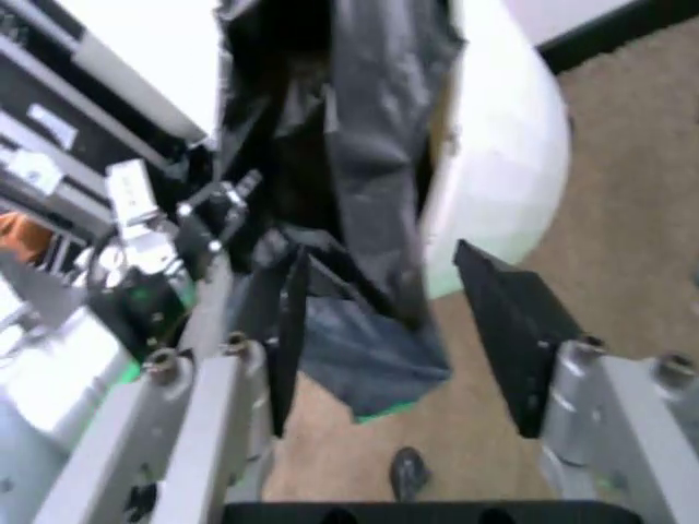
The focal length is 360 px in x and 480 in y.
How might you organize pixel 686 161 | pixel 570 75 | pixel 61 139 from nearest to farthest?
pixel 686 161 < pixel 570 75 < pixel 61 139

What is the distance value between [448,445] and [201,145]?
1.17m

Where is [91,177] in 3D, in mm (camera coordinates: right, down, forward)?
(-794, -201, 1092)

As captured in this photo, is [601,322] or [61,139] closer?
[601,322]

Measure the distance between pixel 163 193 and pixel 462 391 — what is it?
114.9 cm

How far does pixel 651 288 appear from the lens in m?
0.41

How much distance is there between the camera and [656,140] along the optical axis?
45.8cm

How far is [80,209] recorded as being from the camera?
1081mm

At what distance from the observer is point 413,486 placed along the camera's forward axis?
0.50 metres

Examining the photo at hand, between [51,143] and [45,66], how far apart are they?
0.17 m

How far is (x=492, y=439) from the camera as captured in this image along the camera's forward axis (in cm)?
46.8

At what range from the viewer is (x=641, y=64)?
49.5cm

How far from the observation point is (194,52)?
2.345 feet

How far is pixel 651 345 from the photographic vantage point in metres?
0.40

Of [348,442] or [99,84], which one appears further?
[99,84]

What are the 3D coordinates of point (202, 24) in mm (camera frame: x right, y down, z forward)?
(-269, -336, 658)

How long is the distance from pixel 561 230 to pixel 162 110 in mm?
1201

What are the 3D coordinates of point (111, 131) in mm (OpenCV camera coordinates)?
(-758, -321, 1135)

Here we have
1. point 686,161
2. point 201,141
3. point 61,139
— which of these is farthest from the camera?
point 201,141

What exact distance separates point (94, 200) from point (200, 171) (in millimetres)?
323

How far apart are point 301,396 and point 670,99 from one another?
0.68 metres

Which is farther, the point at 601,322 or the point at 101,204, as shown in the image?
the point at 101,204

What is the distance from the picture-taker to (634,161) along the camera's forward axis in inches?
18.42
